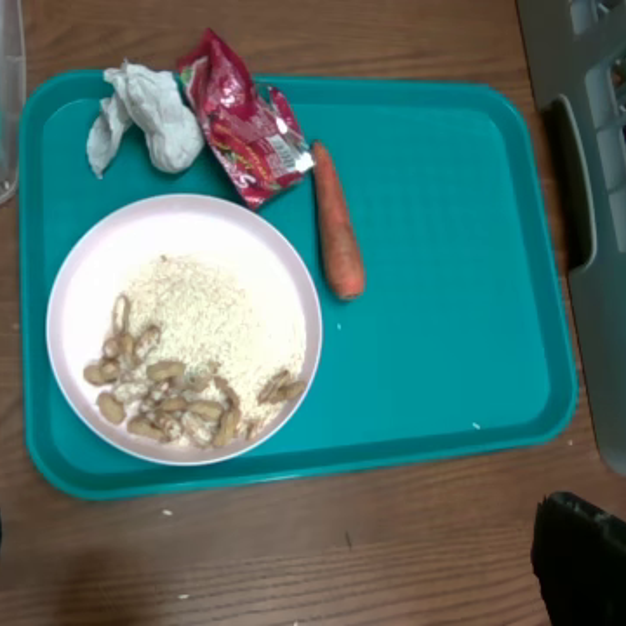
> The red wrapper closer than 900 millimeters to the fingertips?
yep
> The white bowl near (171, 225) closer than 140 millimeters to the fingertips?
nope
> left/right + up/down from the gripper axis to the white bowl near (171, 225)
left: 69 millimeters, down: 48 millimeters
